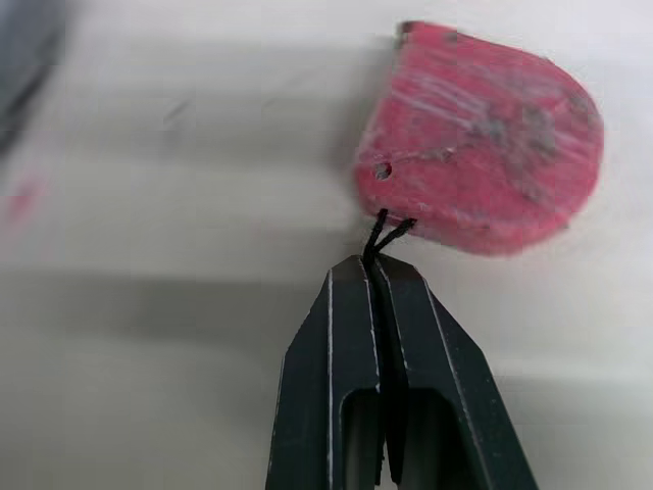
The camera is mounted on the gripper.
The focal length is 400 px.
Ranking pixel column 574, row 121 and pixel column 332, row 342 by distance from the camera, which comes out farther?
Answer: Out of pixel column 574, row 121 and pixel column 332, row 342, the one further from the camera is pixel column 574, row 121.
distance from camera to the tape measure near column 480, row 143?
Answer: The tape measure near column 480, row 143 is at a depth of 98 mm.
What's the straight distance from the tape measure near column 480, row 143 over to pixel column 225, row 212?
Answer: The segment joining the tape measure near column 480, row 143 and pixel column 225, row 212 has a length of 70 mm.
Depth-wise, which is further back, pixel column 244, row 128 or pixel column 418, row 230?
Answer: Seen from the camera, of pixel column 244, row 128 and pixel column 418, row 230 the further one is pixel column 244, row 128.
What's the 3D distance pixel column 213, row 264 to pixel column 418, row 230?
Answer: The direct distance between pixel column 213, row 264 and pixel column 418, row 230 works out to 54 mm.
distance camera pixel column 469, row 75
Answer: The camera is separated from pixel column 469, row 75 by 106 mm.
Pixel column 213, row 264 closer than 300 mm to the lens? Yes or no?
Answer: Yes.
